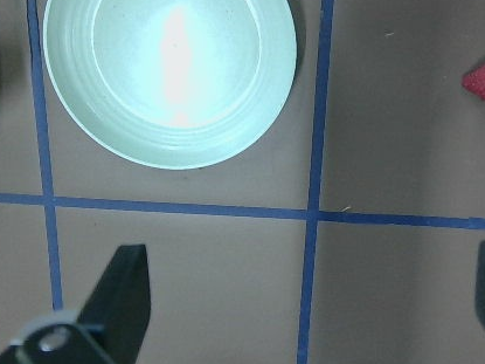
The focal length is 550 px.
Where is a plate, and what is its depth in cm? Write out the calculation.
Position in the image: (171, 41)
Opposite edges: (43, 42), (295, 42)
Span in pixels = 295 - 43 = 252 px
Actual span ~ 19.5 cm
Distance = focal length * actual span / span in pixels = 550 * 19.5 / 252 = 42.6 cm
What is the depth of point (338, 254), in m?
0.496
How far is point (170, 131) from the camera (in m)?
0.457
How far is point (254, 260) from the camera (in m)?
0.502
